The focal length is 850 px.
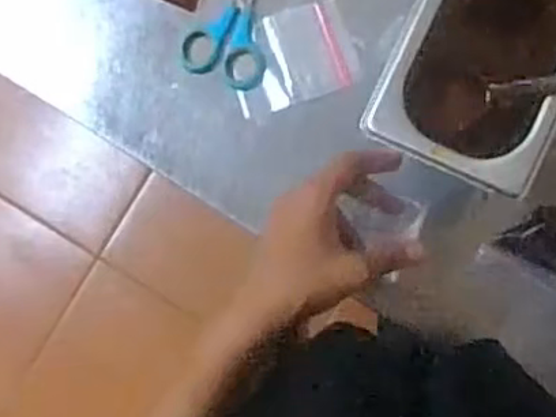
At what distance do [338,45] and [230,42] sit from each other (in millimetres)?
86

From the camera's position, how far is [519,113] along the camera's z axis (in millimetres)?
535

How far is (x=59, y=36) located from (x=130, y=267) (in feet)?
2.888

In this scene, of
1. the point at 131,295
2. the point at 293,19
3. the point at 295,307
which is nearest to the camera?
the point at 295,307

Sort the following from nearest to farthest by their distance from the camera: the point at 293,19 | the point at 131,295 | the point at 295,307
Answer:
1. the point at 295,307
2. the point at 293,19
3. the point at 131,295

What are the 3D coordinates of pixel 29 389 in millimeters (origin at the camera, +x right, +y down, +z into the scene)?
(-468, 340, 1615)

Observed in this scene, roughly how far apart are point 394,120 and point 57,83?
0.305 metres

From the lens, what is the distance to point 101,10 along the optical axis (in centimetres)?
68.5

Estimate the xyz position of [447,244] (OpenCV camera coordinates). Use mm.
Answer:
(131, 28, 650)

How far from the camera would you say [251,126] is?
67.0 cm

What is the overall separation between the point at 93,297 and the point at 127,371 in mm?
154

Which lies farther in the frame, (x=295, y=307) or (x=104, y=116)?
(x=104, y=116)

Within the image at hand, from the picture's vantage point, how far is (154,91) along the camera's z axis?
67.6 centimetres

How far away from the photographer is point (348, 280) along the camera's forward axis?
0.519 m

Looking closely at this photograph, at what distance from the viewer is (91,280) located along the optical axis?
60.51 inches

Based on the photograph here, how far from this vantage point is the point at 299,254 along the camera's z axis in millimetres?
516

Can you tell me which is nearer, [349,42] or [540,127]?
[540,127]

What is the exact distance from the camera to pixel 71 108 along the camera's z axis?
27.22 inches

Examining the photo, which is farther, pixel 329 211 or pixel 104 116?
pixel 104 116

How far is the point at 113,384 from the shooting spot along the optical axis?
5.184ft

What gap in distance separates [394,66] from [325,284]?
144mm

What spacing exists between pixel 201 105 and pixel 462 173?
24.1 cm

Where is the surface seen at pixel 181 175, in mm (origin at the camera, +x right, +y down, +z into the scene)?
(-76, -26, 672)
